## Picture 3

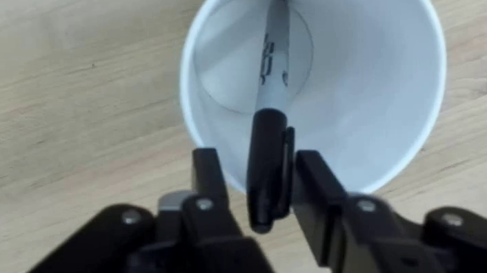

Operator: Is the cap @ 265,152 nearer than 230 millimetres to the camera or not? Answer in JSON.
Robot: {"answer": true}
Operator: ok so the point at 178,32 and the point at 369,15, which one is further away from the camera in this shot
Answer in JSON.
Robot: {"answer": "point at 178,32"}
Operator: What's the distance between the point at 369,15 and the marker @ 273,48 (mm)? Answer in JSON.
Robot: {"answer_mm": 40}
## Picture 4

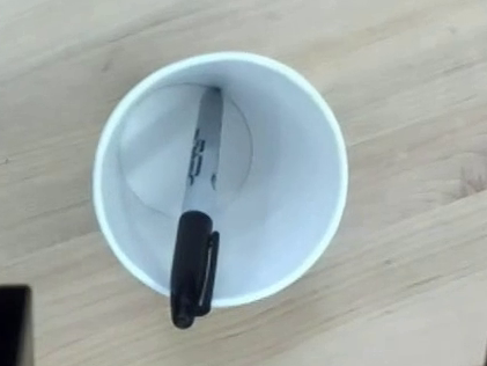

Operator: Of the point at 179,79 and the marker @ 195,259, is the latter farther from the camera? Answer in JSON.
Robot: {"answer": false}
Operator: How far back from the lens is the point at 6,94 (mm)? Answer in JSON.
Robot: {"answer_mm": 380}
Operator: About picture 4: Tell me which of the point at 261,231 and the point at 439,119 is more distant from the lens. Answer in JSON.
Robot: {"answer": "point at 439,119"}
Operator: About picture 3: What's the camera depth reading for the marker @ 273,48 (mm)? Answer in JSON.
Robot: {"answer_mm": 215}
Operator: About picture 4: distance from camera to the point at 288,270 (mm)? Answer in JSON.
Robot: {"answer_mm": 307}
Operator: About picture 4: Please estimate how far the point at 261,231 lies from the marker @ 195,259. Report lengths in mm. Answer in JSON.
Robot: {"answer_mm": 45}
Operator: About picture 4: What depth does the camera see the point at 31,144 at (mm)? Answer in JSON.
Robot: {"answer_mm": 385}
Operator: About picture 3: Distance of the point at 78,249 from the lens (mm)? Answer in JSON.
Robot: {"answer_mm": 102}
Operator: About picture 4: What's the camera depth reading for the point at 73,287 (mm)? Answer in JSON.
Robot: {"answer_mm": 398}
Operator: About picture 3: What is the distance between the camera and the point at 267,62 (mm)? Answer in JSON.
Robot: {"answer_mm": 212}
